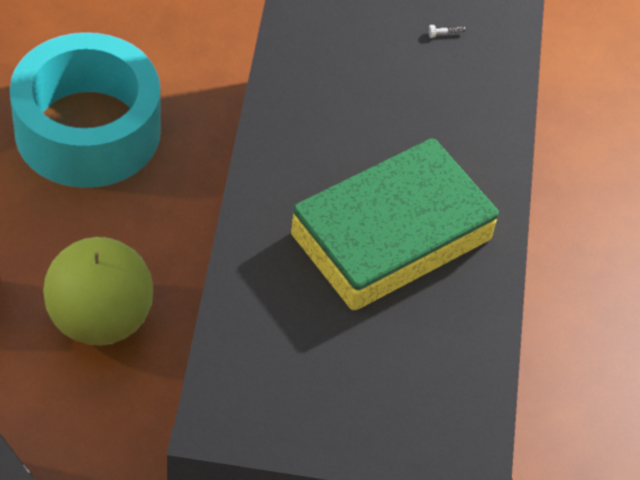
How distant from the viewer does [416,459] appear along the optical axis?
2.579 feet

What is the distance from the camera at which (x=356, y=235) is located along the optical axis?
0.83 meters

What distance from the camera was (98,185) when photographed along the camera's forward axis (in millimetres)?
1159

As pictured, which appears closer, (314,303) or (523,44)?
(314,303)

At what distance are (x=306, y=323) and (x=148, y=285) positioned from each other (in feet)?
0.83

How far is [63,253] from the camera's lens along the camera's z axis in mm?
1054

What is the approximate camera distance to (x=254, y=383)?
2.639 ft

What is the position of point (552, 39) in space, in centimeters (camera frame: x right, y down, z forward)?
(18.6, -16.0, 128.1)

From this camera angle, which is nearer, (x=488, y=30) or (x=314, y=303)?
(x=314, y=303)

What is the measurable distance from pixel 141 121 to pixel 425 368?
39.6cm

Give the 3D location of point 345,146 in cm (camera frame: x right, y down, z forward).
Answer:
(1.4, -5.3, 89.9)

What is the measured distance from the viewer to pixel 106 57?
1178 millimetres

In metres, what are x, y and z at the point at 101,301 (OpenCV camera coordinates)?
(-0.141, 0.040, 1.033)

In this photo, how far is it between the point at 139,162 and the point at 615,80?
0.38 m

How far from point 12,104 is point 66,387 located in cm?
21.4

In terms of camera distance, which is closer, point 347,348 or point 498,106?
point 347,348

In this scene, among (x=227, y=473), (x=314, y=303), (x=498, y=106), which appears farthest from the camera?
(x=498, y=106)

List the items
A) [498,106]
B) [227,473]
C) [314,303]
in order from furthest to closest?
1. [498,106]
2. [314,303]
3. [227,473]

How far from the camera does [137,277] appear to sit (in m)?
1.05

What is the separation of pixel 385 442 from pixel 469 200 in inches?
5.65

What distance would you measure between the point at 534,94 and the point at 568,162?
0.28m

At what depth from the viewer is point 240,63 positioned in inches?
48.84

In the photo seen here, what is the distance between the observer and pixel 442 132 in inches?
35.85
